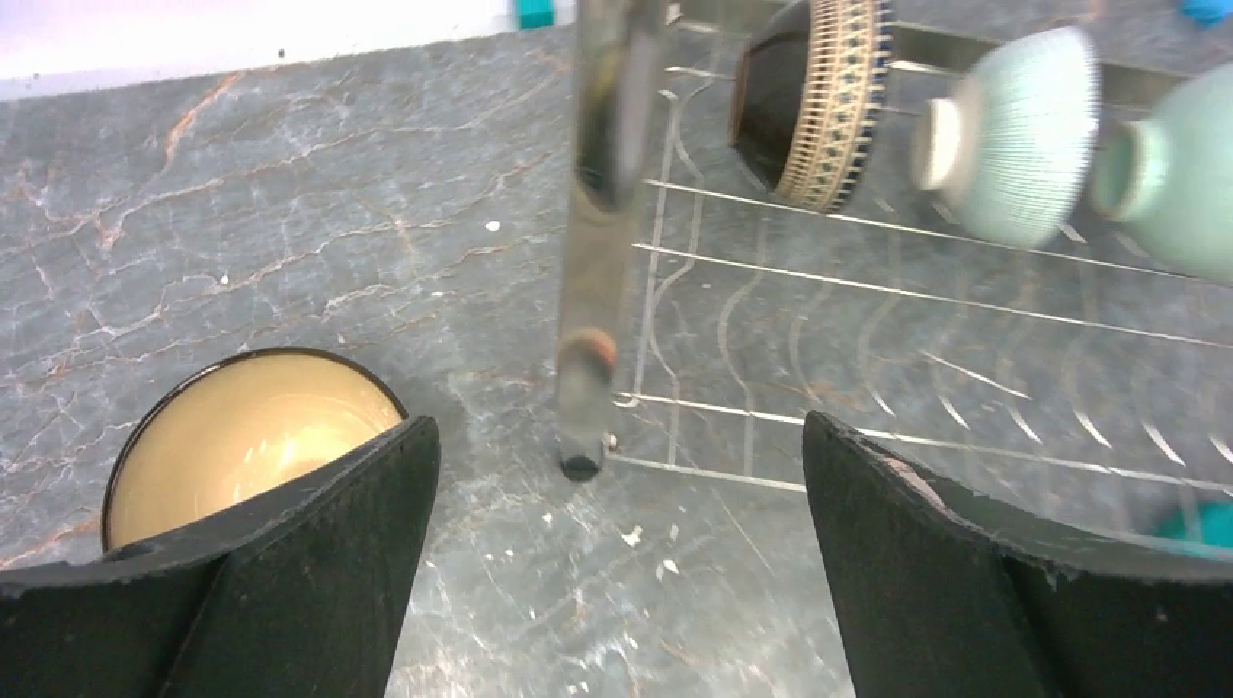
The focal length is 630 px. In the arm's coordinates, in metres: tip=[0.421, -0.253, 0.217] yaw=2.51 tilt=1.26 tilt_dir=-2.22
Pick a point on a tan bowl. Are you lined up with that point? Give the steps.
Tan bowl: at (284, 406)
Going straight down, the gripper lands at: (593, 525)
Error right in the picture ~ -0.151 m
Error up in the picture ~ 0.048 m
Picture right, in the arm's axes = (cos(yaw), sin(yaw)) = (cos(2.51), sin(2.51)) = (-0.807, 0.590)
Picture up, in the arm's axes = (-sin(yaw), cos(yaw)) = (-0.590, -0.807)
Move = error right * picture right + error up * picture up = -0.151 * (-0.807, 0.590) + 0.048 * (-0.590, -0.807) = (0.094, -0.128) m
New position = tip + move = (0.421, -0.253) + (0.094, -0.128) = (0.515, -0.381) m
Distance to move = sqrt(0.094**2 + (-0.128)**2) = 0.159 m
Lined up (within 0.02 m)? 0.159 >= 0.02, so no
